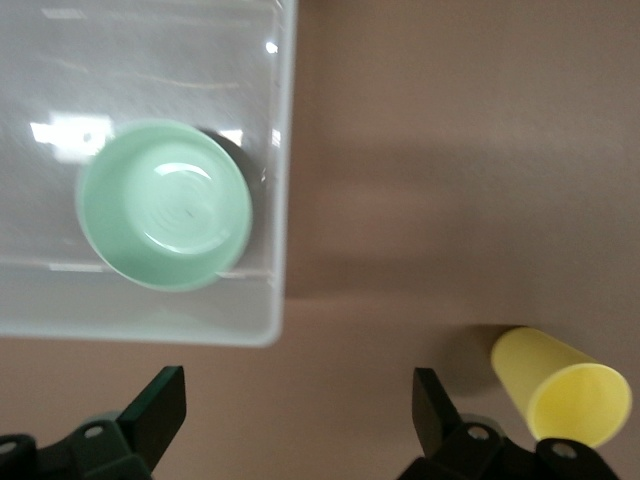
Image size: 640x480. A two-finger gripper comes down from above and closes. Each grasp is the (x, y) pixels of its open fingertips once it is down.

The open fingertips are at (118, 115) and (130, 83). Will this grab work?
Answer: No

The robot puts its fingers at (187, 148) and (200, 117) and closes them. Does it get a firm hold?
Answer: Yes

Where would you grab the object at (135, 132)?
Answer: [[73, 206], [135, 203]]

